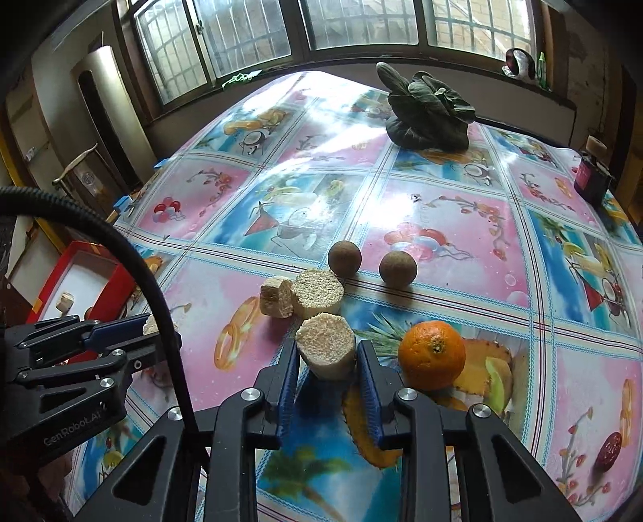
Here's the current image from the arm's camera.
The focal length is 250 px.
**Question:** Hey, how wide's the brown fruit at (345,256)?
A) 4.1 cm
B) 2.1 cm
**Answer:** B

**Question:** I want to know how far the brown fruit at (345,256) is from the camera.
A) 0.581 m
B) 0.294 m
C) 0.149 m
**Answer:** C

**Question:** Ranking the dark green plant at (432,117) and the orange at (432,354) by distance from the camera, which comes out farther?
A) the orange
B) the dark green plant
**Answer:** B

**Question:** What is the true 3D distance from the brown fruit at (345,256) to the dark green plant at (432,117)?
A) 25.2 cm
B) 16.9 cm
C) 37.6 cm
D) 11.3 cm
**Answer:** A

